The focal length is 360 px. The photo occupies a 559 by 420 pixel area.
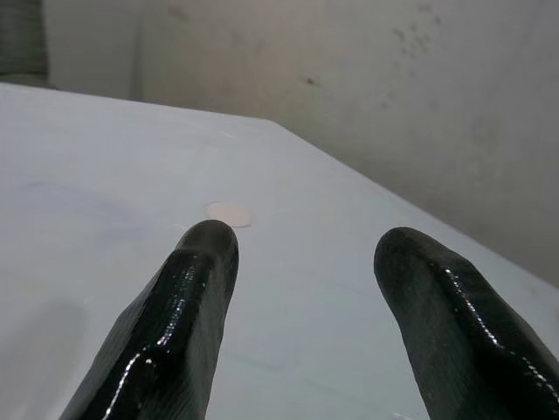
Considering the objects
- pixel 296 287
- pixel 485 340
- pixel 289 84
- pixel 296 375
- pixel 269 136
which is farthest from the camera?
pixel 289 84

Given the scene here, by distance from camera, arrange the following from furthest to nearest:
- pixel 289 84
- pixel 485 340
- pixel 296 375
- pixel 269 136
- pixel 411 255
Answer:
pixel 289 84
pixel 269 136
pixel 296 375
pixel 411 255
pixel 485 340

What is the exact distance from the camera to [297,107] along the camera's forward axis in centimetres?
91.2

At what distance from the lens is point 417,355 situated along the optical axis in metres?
0.079

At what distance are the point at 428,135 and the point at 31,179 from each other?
2.527 feet

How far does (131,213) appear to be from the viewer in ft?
0.972

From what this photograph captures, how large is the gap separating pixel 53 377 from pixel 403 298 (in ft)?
0.521

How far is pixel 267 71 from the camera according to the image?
3.166 feet

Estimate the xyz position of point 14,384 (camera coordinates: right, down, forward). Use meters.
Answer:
(-0.114, 0.074, 0.149)

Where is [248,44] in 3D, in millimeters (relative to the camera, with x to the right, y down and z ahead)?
(-101, -473, 1004)

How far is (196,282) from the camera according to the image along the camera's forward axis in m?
0.067

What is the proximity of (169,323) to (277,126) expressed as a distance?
80.4cm

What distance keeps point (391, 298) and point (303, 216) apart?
316 mm

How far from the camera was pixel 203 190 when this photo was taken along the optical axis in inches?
15.12

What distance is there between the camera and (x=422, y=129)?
0.814m

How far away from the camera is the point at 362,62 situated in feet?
2.706

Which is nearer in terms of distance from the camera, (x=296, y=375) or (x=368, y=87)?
(x=296, y=375)

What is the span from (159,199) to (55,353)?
0.607 feet

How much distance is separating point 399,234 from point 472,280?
27 millimetres

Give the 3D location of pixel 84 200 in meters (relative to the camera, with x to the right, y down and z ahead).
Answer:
(-0.165, -0.007, 0.290)

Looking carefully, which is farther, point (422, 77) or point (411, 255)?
point (422, 77)

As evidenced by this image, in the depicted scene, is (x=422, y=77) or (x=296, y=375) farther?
(x=422, y=77)

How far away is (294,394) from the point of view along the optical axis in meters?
0.190
